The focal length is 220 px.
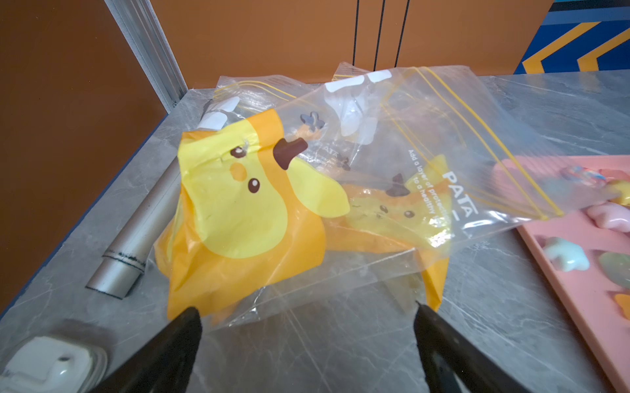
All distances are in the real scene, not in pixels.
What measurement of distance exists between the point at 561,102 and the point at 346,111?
0.347 meters

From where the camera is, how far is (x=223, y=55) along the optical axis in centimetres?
38.5

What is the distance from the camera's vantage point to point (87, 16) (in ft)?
0.913

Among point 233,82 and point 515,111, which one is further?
point 515,111

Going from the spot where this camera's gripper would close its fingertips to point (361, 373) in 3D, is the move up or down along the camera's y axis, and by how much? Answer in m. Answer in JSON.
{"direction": "down", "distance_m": 0.051}

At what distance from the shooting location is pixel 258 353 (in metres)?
0.142

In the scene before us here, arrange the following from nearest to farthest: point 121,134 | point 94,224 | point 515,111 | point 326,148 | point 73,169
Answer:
point 326,148 → point 94,224 → point 73,169 → point 515,111 → point 121,134

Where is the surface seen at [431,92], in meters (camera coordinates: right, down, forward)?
(0.079, -0.061, 0.141)

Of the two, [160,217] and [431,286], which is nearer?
[431,286]

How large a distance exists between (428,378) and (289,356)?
0.084 metres

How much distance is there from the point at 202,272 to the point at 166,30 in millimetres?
427

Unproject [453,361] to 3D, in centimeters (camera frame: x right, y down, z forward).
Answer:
(4.8, 5.3, 7.3)

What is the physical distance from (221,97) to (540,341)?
0.306 meters

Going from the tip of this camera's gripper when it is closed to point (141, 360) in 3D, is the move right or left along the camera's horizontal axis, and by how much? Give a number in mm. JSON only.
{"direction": "left", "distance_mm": 49}

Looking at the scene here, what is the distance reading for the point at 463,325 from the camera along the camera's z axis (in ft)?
0.471

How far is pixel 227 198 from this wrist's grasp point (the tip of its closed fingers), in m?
0.063

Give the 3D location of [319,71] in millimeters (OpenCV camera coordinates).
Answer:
(21, -204, 397)

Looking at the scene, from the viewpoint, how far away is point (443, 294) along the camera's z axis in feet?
0.512

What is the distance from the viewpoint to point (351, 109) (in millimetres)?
153

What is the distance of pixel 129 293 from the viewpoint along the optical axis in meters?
0.171

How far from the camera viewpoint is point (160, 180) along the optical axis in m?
0.204

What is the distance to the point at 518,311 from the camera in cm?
14.6

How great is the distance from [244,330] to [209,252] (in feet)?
0.253

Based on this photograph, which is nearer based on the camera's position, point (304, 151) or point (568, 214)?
point (304, 151)

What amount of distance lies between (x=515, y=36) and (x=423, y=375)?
47.1 cm

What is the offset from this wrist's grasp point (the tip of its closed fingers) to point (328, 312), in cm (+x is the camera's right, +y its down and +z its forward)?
(1.4, 2.8, 5.9)

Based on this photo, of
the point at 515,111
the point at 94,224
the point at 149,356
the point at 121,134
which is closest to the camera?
the point at 149,356
